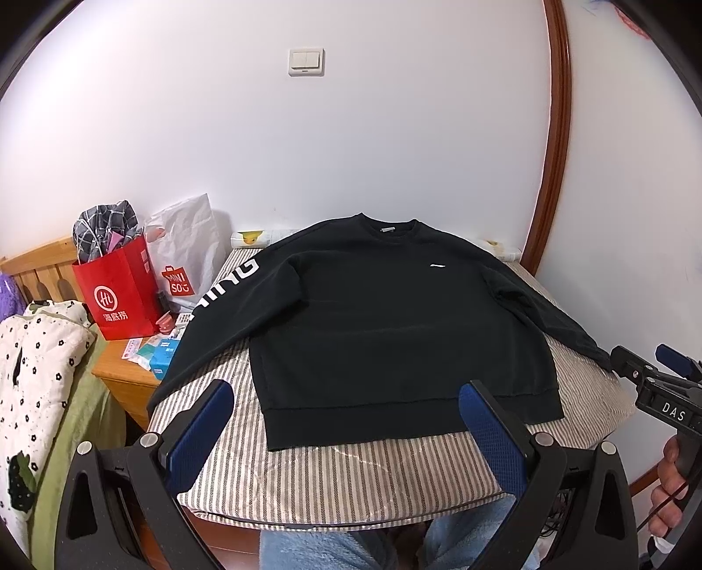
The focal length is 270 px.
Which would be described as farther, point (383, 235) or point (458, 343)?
point (383, 235)

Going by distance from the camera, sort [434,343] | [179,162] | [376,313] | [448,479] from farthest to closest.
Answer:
[179,162], [376,313], [434,343], [448,479]

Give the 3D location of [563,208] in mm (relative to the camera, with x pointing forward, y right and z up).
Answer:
(646, 728, 321)

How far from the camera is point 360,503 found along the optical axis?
226 mm

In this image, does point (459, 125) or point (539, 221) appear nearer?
point (459, 125)

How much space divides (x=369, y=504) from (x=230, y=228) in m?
0.74

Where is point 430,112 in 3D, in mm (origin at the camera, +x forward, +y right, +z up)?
(569, 226, 518)

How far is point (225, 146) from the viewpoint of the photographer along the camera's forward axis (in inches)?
22.56

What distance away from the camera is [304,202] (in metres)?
0.69

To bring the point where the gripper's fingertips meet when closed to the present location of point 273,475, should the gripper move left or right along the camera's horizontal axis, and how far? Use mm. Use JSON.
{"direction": "left", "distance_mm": 81}

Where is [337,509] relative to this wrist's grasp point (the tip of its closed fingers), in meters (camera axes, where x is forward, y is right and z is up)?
(0.089, -0.009, -0.178)

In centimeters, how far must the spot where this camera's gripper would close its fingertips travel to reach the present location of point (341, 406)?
21.5

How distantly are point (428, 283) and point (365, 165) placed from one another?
352 millimetres

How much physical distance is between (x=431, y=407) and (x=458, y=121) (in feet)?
2.38

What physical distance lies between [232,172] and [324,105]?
29.9 centimetres

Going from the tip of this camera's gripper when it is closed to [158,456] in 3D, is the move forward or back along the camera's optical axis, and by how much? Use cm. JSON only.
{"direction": "back", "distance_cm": 7.5}

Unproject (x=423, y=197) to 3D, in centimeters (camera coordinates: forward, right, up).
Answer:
(70.9, 22.0, 30.3)

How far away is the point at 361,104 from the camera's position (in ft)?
1.80

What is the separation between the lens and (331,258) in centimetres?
63.3

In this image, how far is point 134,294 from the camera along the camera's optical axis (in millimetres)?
544

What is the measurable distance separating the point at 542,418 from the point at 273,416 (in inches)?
15.15

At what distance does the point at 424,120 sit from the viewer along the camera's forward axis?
22.91 inches

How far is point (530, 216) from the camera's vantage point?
0.75m

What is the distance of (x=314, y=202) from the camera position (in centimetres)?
69.2

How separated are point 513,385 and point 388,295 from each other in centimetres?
29.4

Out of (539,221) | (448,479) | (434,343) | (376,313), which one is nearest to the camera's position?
(448,479)

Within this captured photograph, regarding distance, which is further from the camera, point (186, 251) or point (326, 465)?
point (186, 251)
